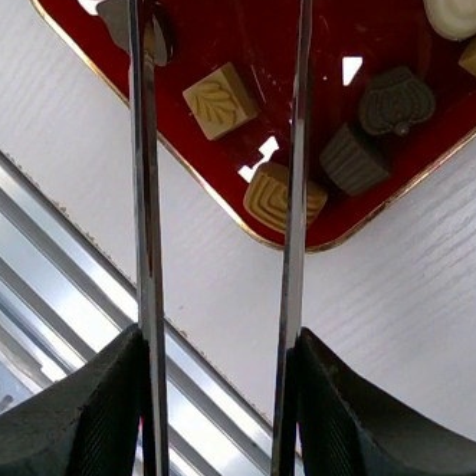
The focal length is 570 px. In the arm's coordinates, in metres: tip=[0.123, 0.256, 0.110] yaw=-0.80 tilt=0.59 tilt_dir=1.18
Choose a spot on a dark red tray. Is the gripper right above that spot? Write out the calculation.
Dark red tray: at (368, 16)
Going straight down, the gripper lands at: (272, 252)
Gap right in the image ≈ 0.028 m
Gap up in the image ≈ 0.085 m
Image right, in the arm's axes = (cos(yaw), sin(yaw)) = (cos(-0.80), sin(-0.80)) = (0.697, -0.717)
Image up, in the arm's axes = (-sin(yaw), cos(yaw)) = (0.717, 0.697)
Move = gap right * image right + gap up * image up = 0.028 * (0.697, -0.717) + 0.085 * (0.717, 0.697) = (0.080, 0.039) m
New position = tip + move = (0.123, 0.256) + (0.080, 0.039) = (0.203, 0.295) m
Length of the move = sqrt(0.080^2 + 0.039^2) = 0.089 m
Lined up (within 0.02 m)? 0.089 >= 0.02, so no
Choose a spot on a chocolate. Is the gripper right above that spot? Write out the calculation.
Chocolate: at (397, 102)
Going straight down, the gripper lands at: (272, 252)
Gap right in the image ≈ 0.041 m
Gap up in the image ≈ 0.056 m
Image right, in the arm's axes = (cos(yaw), sin(yaw)) = (cos(-0.80), sin(-0.80)) = (0.697, -0.717)
Image up, in the arm's axes = (-sin(yaw), cos(yaw)) = (0.717, 0.697)
Move = gap right * image right + gap up * image up = 0.041 * (0.697, -0.717) + 0.056 * (0.717, 0.697) = (0.069, 0.010) m
New position = tip + move = (0.123, 0.256) + (0.069, 0.010) = (0.192, 0.266) m
Length of the move = sqrt(0.069^2 + 0.010^2) = 0.070 m
Lined up (within 0.02 m)? 0.070 >= 0.02, so no
